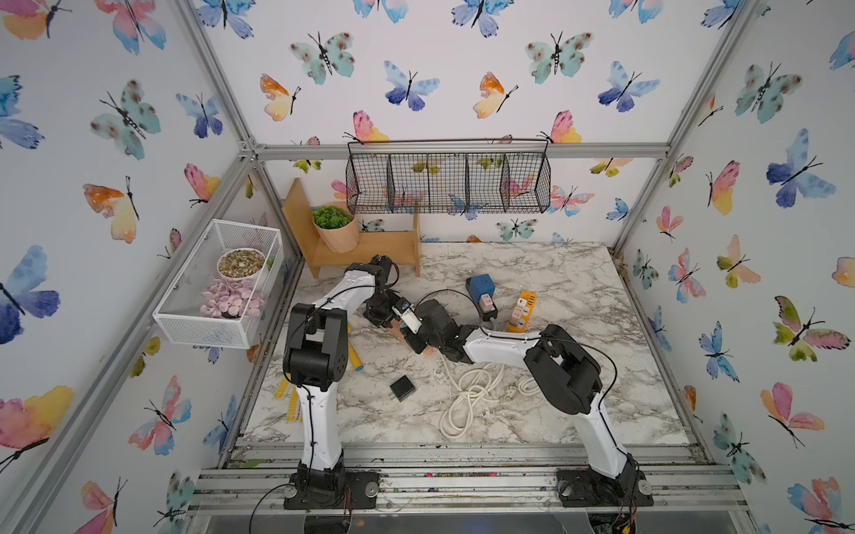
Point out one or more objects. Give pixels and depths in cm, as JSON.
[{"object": "black plug adapter", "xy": [401, 387], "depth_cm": 88.4}, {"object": "black wire basket", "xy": [514, 175], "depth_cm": 100.1}, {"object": "pink plug adapter", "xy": [486, 304], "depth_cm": 99.0}, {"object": "pink succulent flowers", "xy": [224, 297], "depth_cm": 63.1}, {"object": "white wire basket", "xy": [229, 296], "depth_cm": 63.2}, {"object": "potted green plant", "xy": [336, 224], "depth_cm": 103.1}]
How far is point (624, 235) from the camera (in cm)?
118.8
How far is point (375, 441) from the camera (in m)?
0.823
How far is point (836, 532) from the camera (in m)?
0.564
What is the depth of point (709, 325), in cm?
82.8
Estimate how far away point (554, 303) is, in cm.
108.6
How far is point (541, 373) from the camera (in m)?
0.541
